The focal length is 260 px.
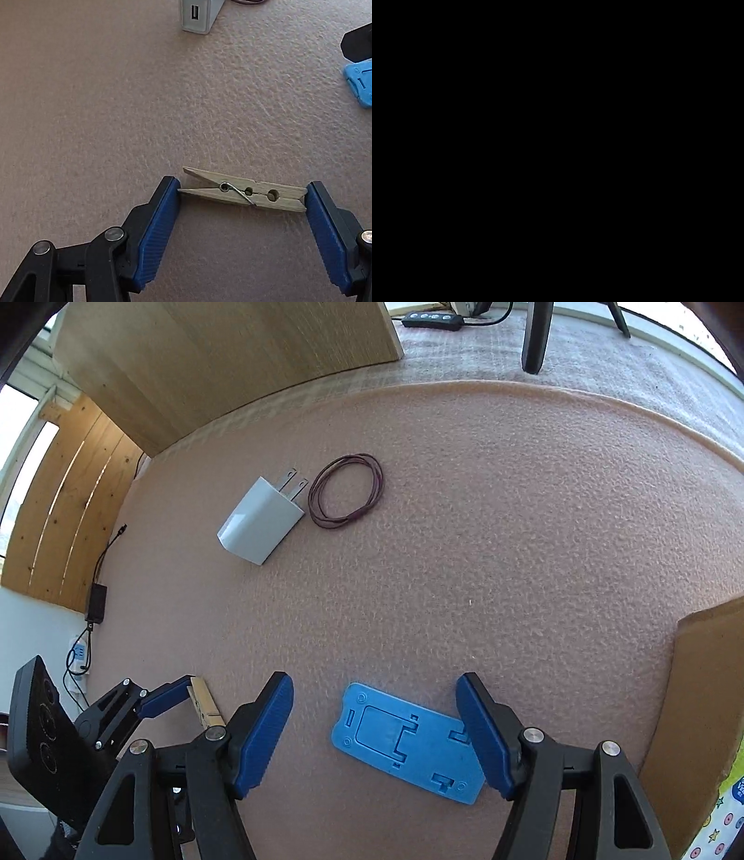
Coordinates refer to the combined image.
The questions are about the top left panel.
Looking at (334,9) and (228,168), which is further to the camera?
(334,9)

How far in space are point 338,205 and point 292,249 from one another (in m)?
0.036

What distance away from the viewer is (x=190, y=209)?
0.423 feet

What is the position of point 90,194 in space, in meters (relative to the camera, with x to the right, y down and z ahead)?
(-0.052, 0.024, 0.134)

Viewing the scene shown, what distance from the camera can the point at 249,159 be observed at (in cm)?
13.7

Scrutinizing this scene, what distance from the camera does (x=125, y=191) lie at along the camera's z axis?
134 mm

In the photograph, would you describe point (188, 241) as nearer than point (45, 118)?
Yes

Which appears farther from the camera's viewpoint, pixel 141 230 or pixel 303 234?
pixel 303 234

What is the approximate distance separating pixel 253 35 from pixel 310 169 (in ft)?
0.342

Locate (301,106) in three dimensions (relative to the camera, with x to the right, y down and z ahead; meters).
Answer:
(0.069, -0.026, 0.147)

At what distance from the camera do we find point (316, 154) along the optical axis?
0.443 ft

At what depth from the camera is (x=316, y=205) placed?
0.097 m

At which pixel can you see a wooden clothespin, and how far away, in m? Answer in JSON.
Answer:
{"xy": [243, 194], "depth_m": 0.116}

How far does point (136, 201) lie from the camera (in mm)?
131

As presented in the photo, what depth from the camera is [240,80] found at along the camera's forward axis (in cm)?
15.6

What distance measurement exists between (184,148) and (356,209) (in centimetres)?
10.1

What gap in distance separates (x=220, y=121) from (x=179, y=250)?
73 mm

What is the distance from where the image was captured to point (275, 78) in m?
0.156
